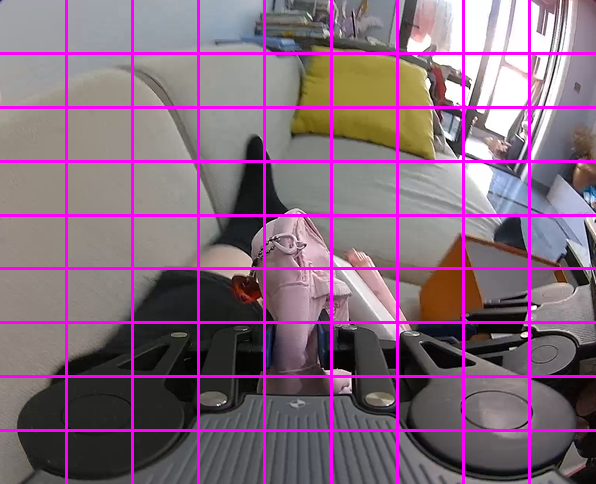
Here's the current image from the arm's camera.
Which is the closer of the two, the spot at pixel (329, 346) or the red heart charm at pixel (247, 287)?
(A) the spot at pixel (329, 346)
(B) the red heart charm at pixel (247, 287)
A
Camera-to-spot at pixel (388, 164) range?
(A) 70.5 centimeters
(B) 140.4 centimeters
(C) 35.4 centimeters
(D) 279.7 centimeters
A
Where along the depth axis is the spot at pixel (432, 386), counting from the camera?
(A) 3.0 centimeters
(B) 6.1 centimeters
B
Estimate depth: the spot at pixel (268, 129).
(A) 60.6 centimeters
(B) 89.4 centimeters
A
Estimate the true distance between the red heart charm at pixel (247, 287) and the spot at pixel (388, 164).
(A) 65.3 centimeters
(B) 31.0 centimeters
A
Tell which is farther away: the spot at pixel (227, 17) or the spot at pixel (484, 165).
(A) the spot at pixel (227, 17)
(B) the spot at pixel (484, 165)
B
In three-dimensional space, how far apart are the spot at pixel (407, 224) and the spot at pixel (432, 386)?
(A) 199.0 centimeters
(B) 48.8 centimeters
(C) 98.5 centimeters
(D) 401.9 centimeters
B
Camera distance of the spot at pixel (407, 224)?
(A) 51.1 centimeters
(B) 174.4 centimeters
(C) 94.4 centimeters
A
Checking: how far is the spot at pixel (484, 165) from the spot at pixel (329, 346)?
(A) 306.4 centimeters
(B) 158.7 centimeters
A
